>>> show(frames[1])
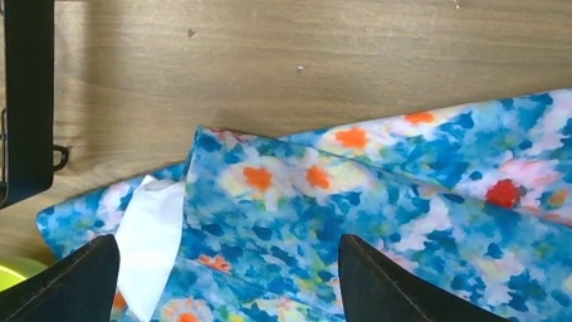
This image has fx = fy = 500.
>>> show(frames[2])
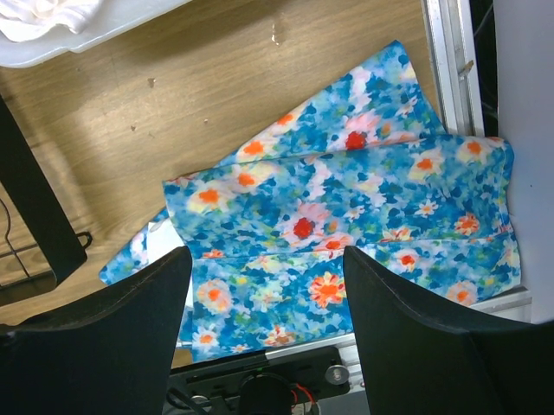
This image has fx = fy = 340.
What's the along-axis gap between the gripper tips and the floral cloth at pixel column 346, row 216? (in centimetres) About 13 cm, forward only.
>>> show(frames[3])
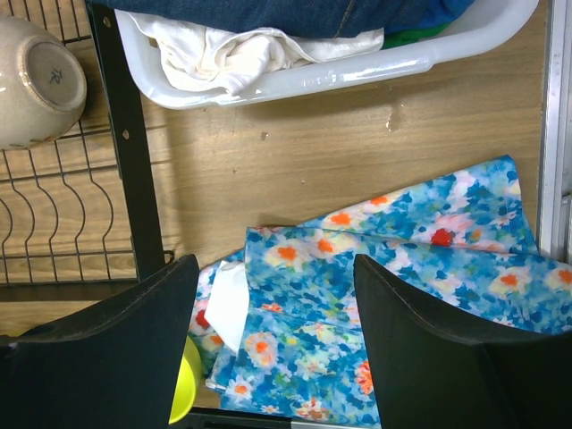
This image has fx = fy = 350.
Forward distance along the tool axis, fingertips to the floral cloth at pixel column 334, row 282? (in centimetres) 8 cm.
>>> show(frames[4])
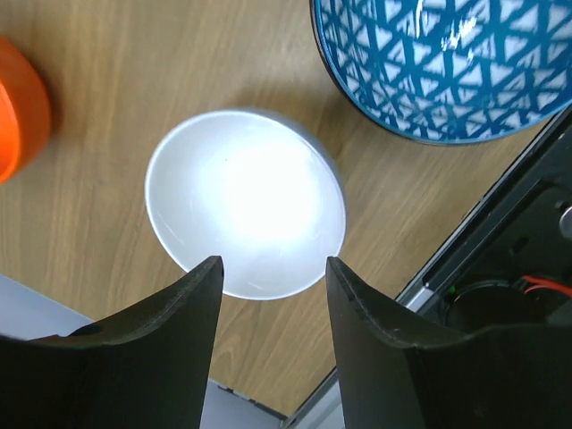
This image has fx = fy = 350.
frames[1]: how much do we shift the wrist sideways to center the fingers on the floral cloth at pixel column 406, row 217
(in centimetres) 10 cm right to line up with the floral cloth at pixel column 406, row 217.
